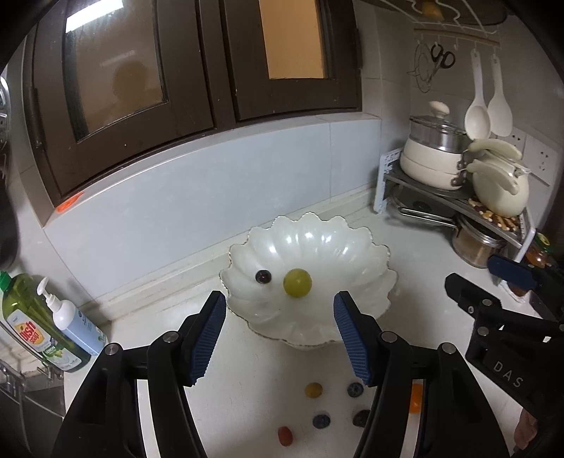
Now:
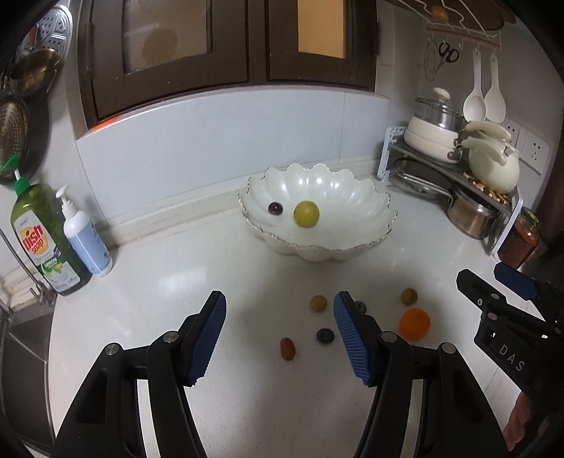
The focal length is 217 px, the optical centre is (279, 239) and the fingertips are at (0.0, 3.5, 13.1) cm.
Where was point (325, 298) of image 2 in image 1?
[320, 386]
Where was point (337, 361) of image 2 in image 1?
[335, 441]
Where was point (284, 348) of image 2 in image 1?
[281, 437]
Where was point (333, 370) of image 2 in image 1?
[333, 449]
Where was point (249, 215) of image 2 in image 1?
[232, 298]
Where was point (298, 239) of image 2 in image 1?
[290, 315]
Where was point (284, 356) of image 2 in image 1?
[282, 443]
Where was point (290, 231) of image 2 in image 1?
[281, 306]
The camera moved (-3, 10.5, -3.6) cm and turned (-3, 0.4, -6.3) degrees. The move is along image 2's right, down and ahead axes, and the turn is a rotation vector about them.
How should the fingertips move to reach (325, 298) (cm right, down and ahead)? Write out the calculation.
In image 1: (320, 386)
Lens distortion: too large to triangulate
Depth by eye ≈ 28.0 cm
Right of the camera ≈ 6.1 cm
Down from the camera ≈ 8.0 cm
From the fingertips = (right, down, depth) − fingertips = (6.1, 8.0, 28.0) − (0.0, 3.5, 13.1) = (6.1, 4.5, 14.9) cm
Would closing now pinch that exact spot? no
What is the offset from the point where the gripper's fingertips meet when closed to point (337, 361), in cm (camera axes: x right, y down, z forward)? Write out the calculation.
In image 1: (335, 441)
Lens distortion: too large to triangulate
Depth by eye ≈ 22.7 cm
Right of the camera ≈ 7.0 cm
Down from the camera ≈ 14.8 cm
From the fingertips = (right, down, depth) − fingertips = (7.0, 14.8, 22.7) − (0.0, 3.5, 13.1) = (7.0, 11.3, 9.6) cm
Would closing now pinch that exact spot? no
